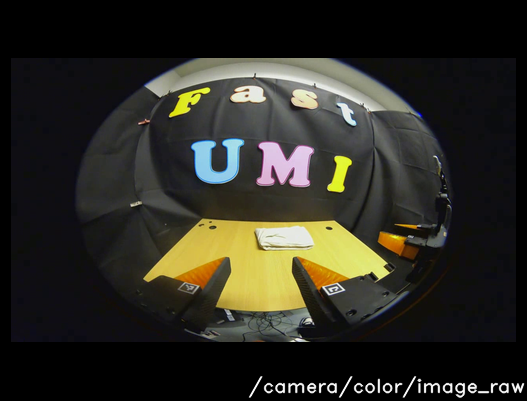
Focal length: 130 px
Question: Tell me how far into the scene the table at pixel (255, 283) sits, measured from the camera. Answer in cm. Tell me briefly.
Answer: I'd estimate 39.2 cm.

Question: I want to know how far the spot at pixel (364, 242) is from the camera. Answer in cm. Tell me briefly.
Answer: The camera is 73.4 cm from the spot at pixel (364, 242).

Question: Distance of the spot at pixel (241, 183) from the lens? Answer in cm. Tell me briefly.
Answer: About 78.1 cm from the camera.

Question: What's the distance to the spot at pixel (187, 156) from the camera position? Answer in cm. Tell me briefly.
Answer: Somewhere near 67.4 cm.

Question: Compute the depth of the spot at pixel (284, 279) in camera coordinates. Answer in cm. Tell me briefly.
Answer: Estimated at 41.5 cm.

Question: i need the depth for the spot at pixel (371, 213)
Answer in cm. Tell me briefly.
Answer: Approximately 70.8 cm.

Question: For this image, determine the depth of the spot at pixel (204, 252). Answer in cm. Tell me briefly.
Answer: Roughly 54.7 cm from the viewpoint.

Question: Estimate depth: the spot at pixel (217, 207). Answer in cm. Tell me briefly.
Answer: The depth is 87.4 cm.

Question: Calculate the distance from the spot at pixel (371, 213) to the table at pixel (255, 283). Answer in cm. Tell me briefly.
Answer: It comes to 95.9 cm.

